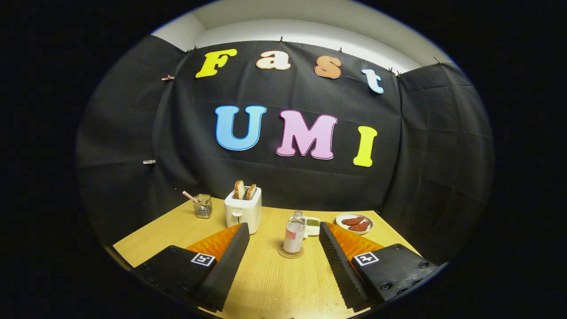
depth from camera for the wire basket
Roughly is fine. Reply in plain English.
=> This image doesn't seem to have a wire basket in it.
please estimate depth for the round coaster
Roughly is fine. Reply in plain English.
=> The camera is 0.39 m from the round coaster.
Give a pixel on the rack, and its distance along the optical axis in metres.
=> I can't answer that: there isn't a rack in the photo.
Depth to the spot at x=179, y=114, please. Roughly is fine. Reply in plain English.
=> The depth is 0.70 m.
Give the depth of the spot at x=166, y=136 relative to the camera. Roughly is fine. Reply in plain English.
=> About 0.70 m.
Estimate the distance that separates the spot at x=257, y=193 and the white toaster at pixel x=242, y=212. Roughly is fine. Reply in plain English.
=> Roughly 0.13 m in a straight line.
